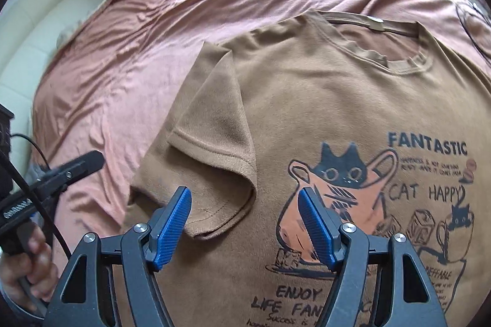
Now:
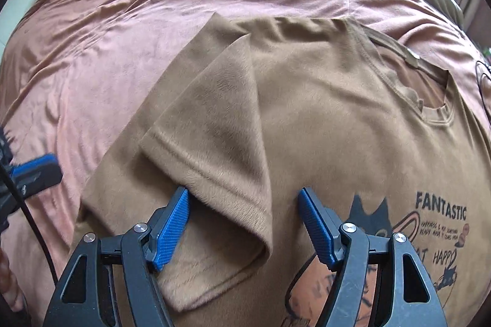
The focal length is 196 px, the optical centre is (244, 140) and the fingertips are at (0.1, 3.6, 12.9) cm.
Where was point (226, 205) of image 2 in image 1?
[225, 164]
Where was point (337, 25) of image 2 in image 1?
[300, 21]
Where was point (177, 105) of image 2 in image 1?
[189, 111]
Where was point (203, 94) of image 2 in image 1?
[204, 100]
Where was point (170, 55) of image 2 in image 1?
[180, 80]
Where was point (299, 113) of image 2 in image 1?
[273, 96]
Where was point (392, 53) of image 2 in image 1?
[353, 26]
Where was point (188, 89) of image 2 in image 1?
[194, 99]
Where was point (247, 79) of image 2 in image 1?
[231, 83]
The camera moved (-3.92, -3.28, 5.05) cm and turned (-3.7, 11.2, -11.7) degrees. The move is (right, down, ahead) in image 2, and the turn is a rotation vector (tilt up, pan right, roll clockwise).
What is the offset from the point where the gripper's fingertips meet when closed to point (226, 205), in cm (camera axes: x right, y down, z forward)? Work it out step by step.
Match in image 1: (225, 164)
Lens distortion: small
Corrected for the turn = (225, 164) rotated by (3.7, -11.2, 11.7) degrees = (182, 144)
Parallax in y = 144 - 205 = -61 px
Pixels from centre = 144 - 140 = 4 px
Depth = (focal length * move down - pixels from centre * move ahead) / parallax = (196 * (-3.28) - 4 * 5.05) / (-61) = (-642.88 - 20.2) / (-61) = -663.08 / (-61) = 10.9 cm
Right of the camera: about -1.1 cm
Down from the camera: about 3.8 cm
Offset = (right, down, depth) - fingertips = (-1.1, 3.8, 10.9) - (0.1, 3.6, 12.9) = (-1.2, 0.2, -2.0) cm
Is that point where the fingertips would close? yes
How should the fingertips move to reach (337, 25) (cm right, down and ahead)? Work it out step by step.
Match in image 1: (300, 21)
Lens distortion: too large to triangulate
Depth by eye: about 17.5 cm
Right of the camera: about 10.5 cm
Down from the camera: about -13.0 cm
Offset = (right, down, depth) - fingertips = (10.5, -13.0, 17.5) - (0.1, 3.6, 12.9) = (10.4, -16.6, 4.6) cm
Is that point where the fingertips would close? no
